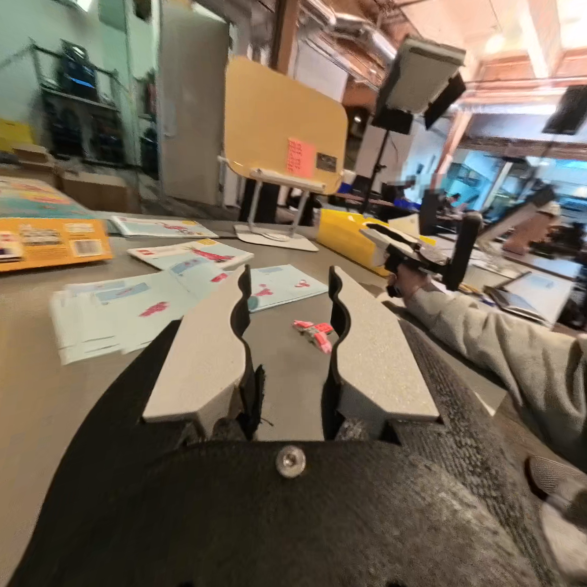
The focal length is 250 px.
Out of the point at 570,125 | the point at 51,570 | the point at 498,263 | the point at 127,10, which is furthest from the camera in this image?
the point at 127,10

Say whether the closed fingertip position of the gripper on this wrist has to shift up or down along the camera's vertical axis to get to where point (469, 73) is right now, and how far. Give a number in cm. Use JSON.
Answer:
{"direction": "up", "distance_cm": 415.5}

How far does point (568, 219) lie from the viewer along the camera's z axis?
12.245ft

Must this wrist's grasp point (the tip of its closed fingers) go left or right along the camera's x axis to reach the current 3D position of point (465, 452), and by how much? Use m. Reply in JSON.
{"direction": "right", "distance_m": 0.038}

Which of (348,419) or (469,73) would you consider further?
(469,73)

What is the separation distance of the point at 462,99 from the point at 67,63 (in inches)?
290.73

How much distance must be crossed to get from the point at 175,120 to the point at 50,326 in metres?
4.483

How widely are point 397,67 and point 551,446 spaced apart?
1032 mm

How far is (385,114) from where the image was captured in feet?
3.381

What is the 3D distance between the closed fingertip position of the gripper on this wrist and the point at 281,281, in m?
0.310

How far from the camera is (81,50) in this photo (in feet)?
13.990

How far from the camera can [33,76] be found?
169.01 inches

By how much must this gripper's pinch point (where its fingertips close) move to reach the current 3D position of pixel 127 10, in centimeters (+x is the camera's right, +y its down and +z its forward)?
(-246.0, -418.5, 350.8)

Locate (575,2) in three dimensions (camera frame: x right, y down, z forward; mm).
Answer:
(3536, -3648, 3091)

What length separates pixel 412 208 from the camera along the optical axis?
3999 millimetres

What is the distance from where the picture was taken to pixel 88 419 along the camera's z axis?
61mm

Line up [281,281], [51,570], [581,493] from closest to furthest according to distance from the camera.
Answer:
[51,570], [581,493], [281,281]

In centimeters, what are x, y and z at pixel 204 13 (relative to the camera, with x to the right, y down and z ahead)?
(-116.7, -366.6, 322.5)

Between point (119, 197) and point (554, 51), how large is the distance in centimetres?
639.8

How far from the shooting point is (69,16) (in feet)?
13.395

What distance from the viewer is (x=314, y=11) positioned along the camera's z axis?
280.3 cm

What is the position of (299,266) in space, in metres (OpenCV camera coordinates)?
(0.014, -0.060, 0.557)

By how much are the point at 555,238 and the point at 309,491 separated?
4.213m

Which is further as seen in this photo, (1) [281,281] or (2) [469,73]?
(2) [469,73]

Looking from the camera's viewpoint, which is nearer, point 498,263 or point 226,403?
point 226,403

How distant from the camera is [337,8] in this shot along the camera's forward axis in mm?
3474

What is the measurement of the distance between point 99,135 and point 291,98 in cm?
642.6
